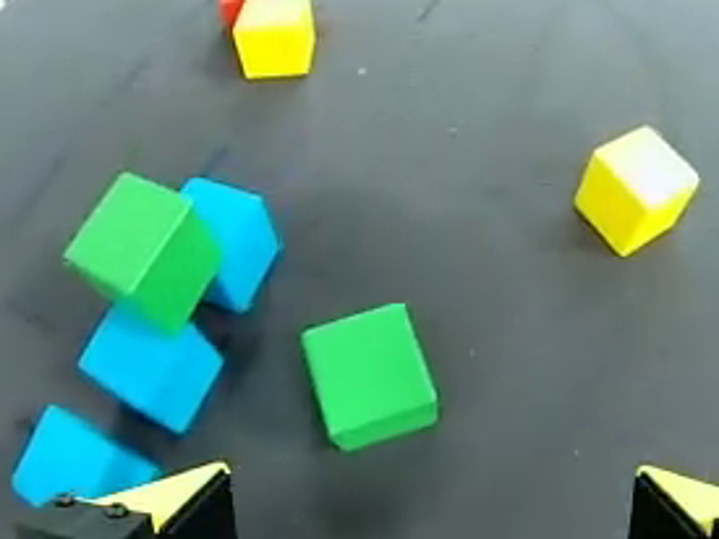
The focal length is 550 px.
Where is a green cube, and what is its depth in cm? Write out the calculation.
Location: (372, 385)
Endpoints: (318, 394), (425, 360)
Size in pixels = sqrt((425 - 318)^2 + (394 - 360)^2) = 112 px
True size ≈ 3.0 cm
Depth = focal length * true size / size in pixels = 550 * 3.0 / 112 = 14.7 cm
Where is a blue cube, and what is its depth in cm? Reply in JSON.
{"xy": [239, 221], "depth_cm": 16.7}
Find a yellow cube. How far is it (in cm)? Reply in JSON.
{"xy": [641, 184], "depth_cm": 17.6}
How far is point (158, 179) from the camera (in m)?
0.21
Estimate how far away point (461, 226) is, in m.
0.20
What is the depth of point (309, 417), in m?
0.17
